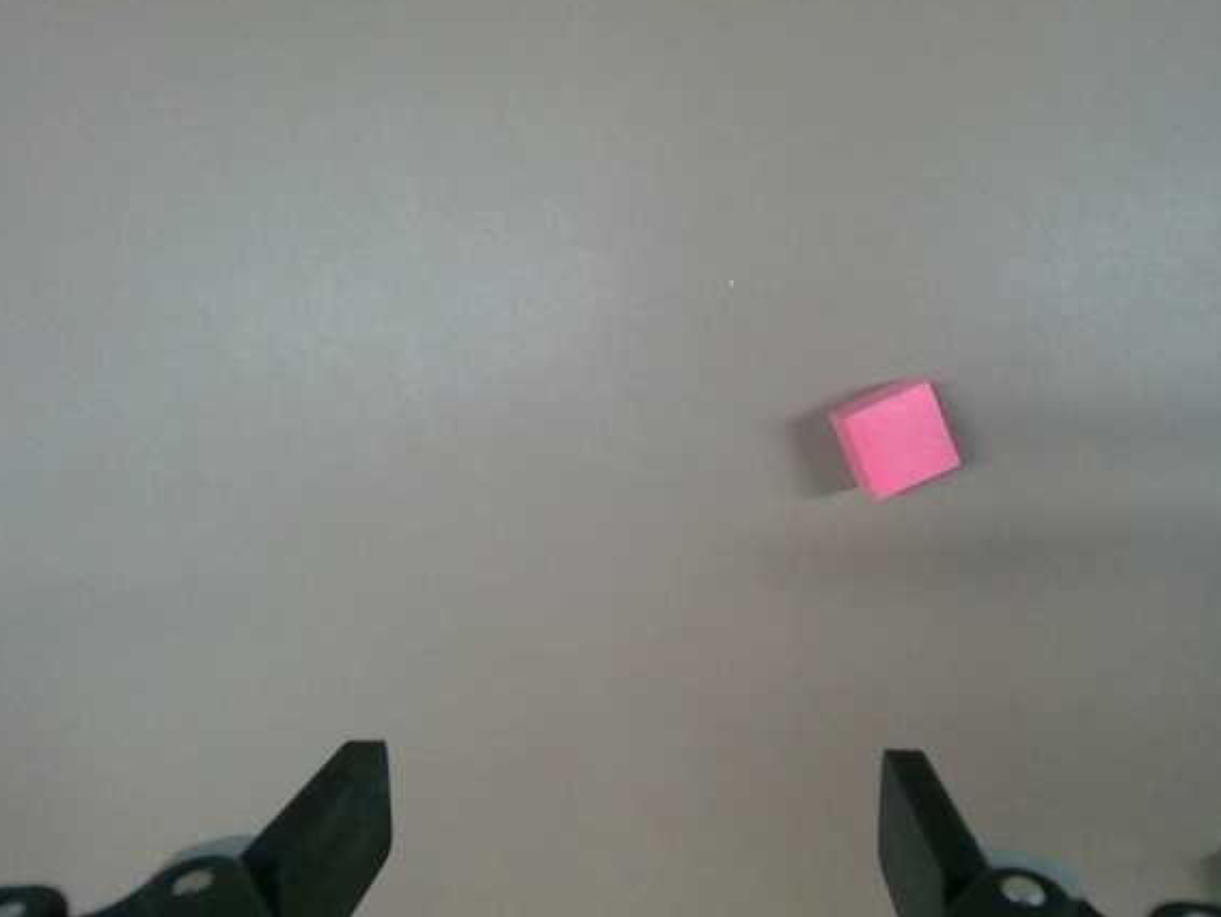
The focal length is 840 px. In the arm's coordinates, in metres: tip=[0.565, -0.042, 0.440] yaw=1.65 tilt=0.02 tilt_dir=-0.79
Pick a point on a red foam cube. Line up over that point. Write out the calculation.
Red foam cube: pixel (894, 436)
Going straight down, the gripper lands at: (685, 502)
Error right in the image ≈ 0.136 m
Error up in the image ≈ 0.049 m
Image right, in the arm's axes = (cos(yaw), sin(yaw)) = (cos(1.65), sin(1.65)) = (-0.079, 0.997)
Image up, in the arm's axes = (-sin(yaw), cos(yaw)) = (-0.997, -0.079)
Move = error right × image right + error up × image up = 0.136 × (-0.079, 0.997) + 0.049 × (-0.997, -0.079) = (-0.060, 0.132) m
Goal = tip + move = (0.565, -0.042) + (-0.060, 0.132) = (0.505, 0.090) m
Distance to move = √((-0.060)² + 0.132²) = 0.145 m
Already lined up (within 0.02 m)? 0.145 ≥ 0.02, so no
